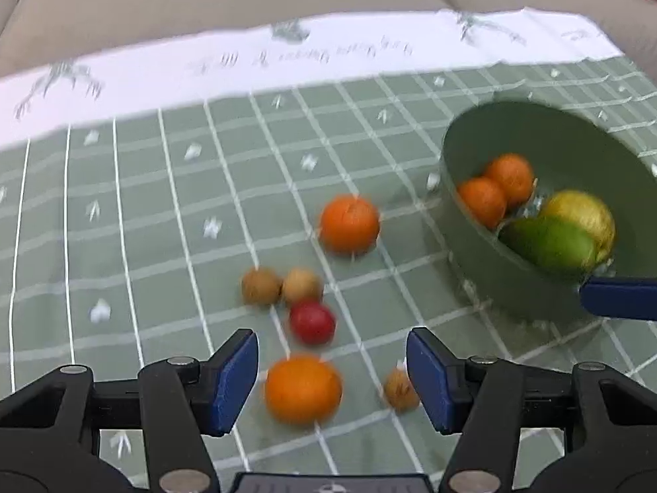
[request] What gripper opening do I need for the red fruit at [312, 322] (cm)?
[reply] 2.9
[request] I'm wondering whether the round orange at [301, 393] is less wide than 2 centimeters.
[reply] no
[request] Which is farther away in this picture, the green bowl or the red fruit at [312, 322]?
[reply] green bowl
